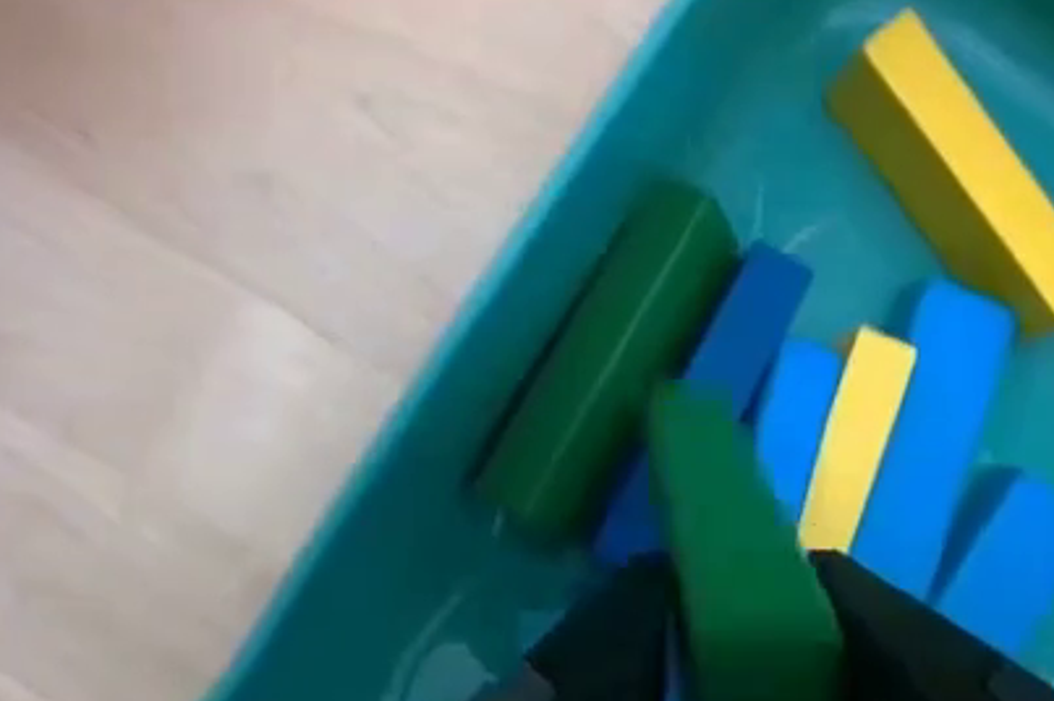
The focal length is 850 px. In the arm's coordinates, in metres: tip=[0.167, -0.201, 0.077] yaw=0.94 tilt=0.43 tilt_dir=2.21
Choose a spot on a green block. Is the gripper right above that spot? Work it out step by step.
Green block: pixel (733, 576)
Going straight down, the gripper lands at: (737, 580)
Gap right in the picture ≈ -0.004 m
Gap up in the picture ≈ 0.002 m
Picture right, in the arm's axes = (cos(yaw), sin(yaw)) = (cos(0.94), sin(0.94)) = (0.590, 0.808)
Picture up, in the arm's axes = (-sin(yaw), cos(yaw)) = (-0.808, 0.590)
Move = gap right × picture right + gap up × picture up = -0.004 × (0.590, 0.808) + 0.002 × (-0.808, 0.590) = (-0.004, -0.002) m
Target = tip + move = (0.167, -0.201) + (-0.004, -0.002) = (0.163, -0.203) m
Length of the move = √((-0.004)² + (-0.002)²) = 0.004 m
Lined up (within 0.02 m)? 0.004 < 0.02, so yes
